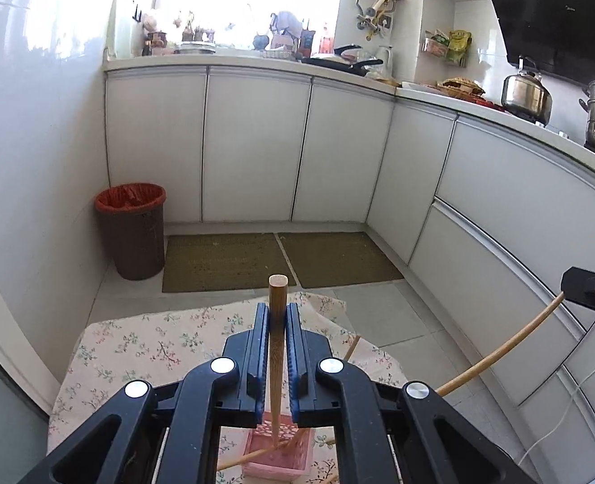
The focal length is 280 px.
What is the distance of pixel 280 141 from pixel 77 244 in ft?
2.747

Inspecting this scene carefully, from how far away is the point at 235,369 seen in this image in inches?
3.10

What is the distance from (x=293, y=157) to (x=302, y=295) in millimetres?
700

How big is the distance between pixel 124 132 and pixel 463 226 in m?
1.264

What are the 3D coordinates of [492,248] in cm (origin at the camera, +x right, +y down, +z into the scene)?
(60.2, 1.7, 69.7)

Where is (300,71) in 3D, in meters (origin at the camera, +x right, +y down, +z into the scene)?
(0.020, -0.648, 0.913)

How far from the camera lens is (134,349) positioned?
1.292ft

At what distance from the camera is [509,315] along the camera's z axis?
0.619m

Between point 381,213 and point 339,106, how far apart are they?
0.531 meters

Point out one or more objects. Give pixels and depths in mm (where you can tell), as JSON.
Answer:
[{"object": "bamboo chopstick", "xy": [277, 355], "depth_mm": 129}, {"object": "pink holder", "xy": [279, 456]}]

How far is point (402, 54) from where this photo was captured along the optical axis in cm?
130.9

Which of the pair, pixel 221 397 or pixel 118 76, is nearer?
pixel 221 397

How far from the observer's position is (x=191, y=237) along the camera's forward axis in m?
1.180

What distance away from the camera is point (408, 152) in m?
1.054

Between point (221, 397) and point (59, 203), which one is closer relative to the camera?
point (221, 397)

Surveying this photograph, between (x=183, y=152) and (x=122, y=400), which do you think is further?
(x=183, y=152)

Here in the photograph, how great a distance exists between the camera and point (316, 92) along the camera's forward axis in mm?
988

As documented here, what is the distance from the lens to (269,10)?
1204 millimetres
